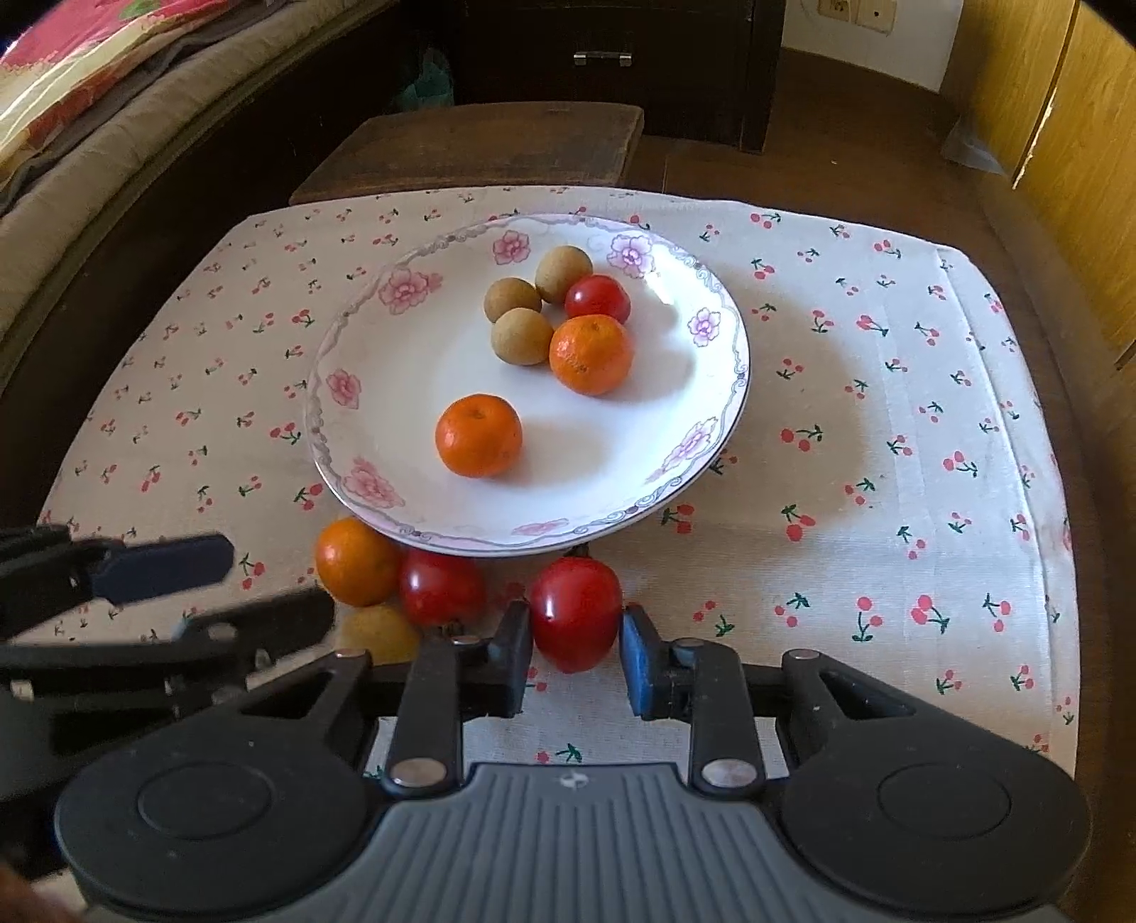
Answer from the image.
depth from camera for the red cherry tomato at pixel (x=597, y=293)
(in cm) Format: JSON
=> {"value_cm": 21.9}
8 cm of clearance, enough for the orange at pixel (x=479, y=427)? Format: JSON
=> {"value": true}
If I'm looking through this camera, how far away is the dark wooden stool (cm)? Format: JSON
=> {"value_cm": 34.8}
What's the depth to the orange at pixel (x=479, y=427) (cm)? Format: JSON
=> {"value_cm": 19.0}
